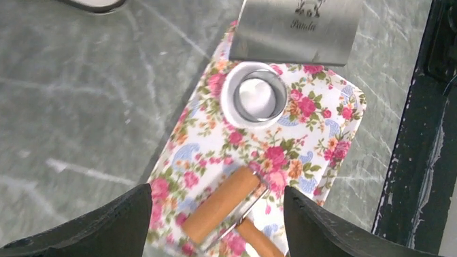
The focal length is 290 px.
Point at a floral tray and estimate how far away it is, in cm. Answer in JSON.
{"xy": [294, 151], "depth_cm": 38.8}
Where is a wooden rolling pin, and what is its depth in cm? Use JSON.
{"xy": [241, 184], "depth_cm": 34.3}
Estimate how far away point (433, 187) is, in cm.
43.4
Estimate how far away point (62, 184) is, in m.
0.333
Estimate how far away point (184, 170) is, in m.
0.358
